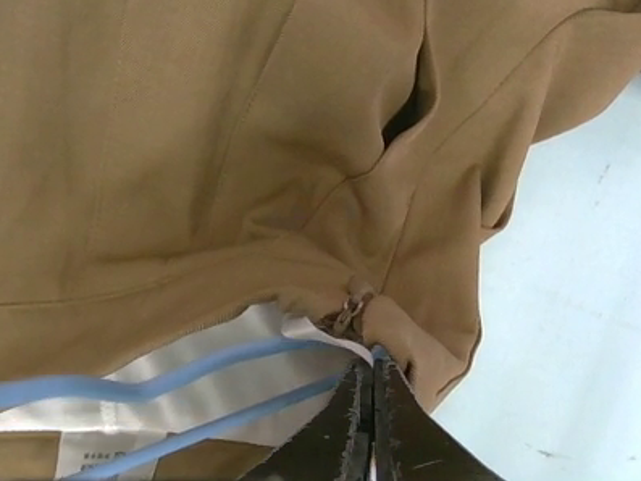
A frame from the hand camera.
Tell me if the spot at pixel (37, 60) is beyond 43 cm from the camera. no
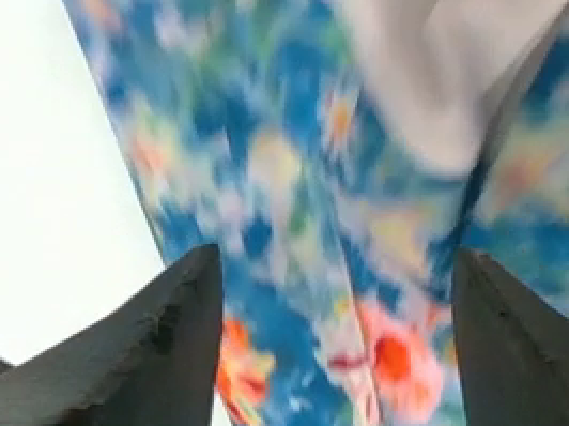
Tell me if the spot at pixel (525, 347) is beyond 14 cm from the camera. no
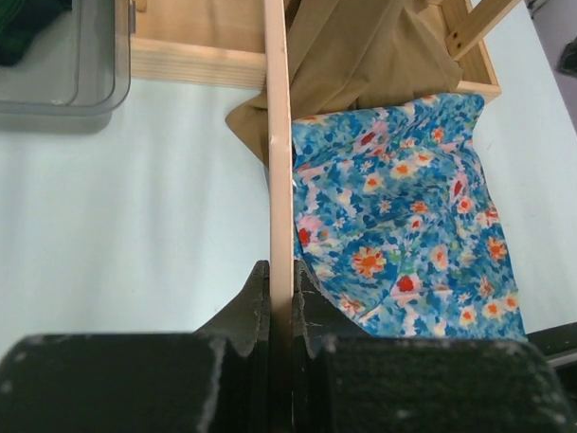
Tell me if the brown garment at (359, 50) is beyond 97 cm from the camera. no
